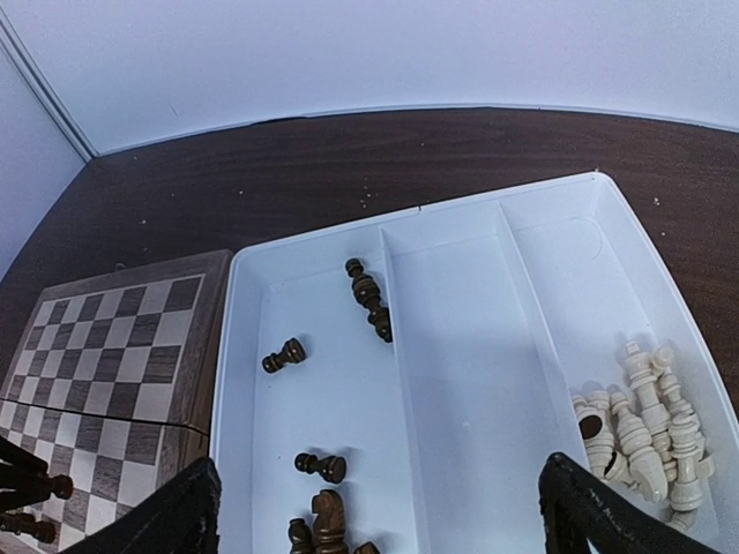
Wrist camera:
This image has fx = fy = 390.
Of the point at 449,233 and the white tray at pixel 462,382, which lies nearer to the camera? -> white tray at pixel 462,382
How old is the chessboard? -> Can't tell from the photo.
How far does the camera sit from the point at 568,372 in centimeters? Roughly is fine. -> 20
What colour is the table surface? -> Dark brown.
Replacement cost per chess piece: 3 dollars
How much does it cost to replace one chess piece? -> Replacing one chess piece costs 3 dollars.
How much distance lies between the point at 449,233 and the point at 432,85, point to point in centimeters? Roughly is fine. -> 23
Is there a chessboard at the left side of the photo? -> Yes, there is.
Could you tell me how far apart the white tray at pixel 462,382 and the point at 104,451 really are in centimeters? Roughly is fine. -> 25
